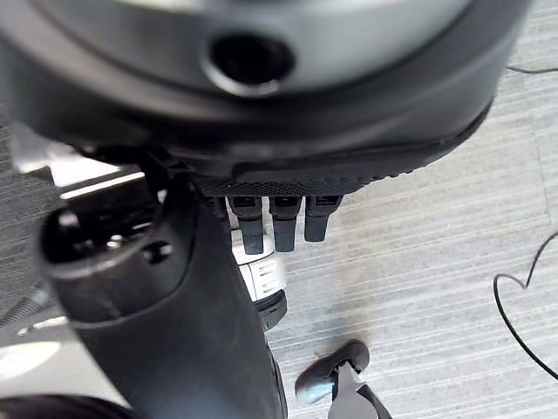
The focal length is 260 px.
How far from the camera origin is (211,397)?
0.068 meters

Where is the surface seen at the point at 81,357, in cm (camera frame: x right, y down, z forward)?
(-4.7, 3.3, 6.3)

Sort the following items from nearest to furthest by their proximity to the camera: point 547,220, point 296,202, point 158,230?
point 158,230, point 296,202, point 547,220

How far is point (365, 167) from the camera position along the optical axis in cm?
7.3

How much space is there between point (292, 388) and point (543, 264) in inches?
26.58

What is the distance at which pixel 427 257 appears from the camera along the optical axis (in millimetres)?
619

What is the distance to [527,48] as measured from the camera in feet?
1.803

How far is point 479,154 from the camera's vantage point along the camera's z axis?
1.917 ft

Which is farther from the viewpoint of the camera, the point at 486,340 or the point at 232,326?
the point at 486,340

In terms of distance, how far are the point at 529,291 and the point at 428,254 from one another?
0.824ft

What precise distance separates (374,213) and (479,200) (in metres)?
0.233

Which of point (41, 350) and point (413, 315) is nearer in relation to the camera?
point (41, 350)

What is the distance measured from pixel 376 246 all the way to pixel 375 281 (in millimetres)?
87

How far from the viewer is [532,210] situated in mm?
590

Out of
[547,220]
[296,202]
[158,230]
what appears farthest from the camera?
[547,220]

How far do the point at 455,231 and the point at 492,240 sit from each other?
0.278 feet

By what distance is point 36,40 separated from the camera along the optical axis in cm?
3.9

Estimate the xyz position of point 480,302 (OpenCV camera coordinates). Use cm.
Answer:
(48.0, 19.8, 62.2)

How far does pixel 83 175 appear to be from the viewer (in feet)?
0.172

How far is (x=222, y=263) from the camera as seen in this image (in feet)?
0.230

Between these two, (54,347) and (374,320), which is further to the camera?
(374,320)

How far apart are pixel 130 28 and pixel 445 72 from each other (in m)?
0.056

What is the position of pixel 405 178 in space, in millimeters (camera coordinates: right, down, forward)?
(292, -92, 602)
